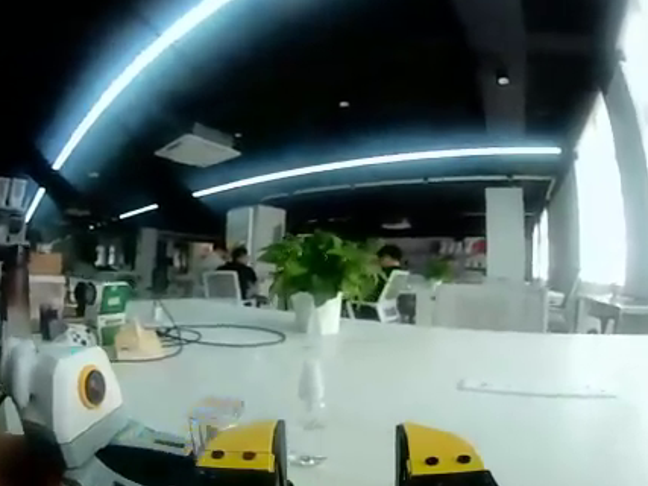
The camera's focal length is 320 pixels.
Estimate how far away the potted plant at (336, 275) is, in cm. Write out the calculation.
Physical size ≈ 30.6 cm
Edges: (280, 296), (377, 261)
Size in the image = sqrt((377 - 280)^2 + (296 - 261)^2) = 103 px
Depth = focal length * physical size / size in the image = 320 * 30.6 / 103 = 95.1 cm
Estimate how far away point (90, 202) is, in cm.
437.9
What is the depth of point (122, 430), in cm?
16.2
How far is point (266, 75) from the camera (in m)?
2.43
